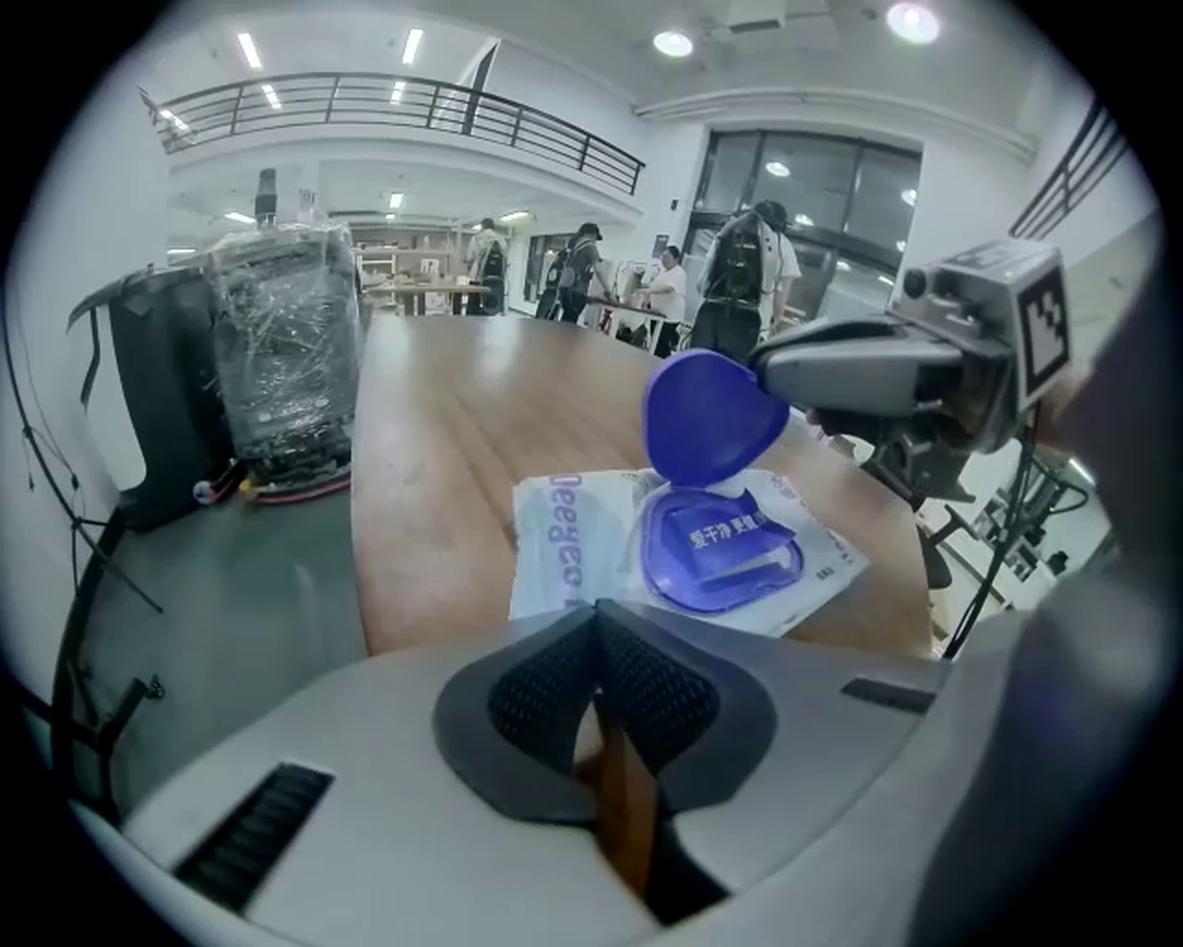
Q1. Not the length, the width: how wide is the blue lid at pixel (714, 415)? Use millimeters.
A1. 73mm

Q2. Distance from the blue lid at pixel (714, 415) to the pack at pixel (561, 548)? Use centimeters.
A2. 10.4cm

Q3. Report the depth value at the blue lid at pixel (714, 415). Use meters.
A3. 0.141m

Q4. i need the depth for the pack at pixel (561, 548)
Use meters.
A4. 0.123m

